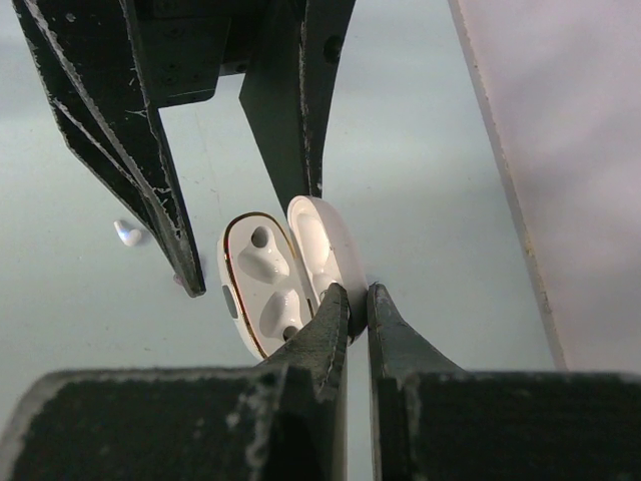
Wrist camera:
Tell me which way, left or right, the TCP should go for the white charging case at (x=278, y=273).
It's left for the white charging case at (x=278, y=273).
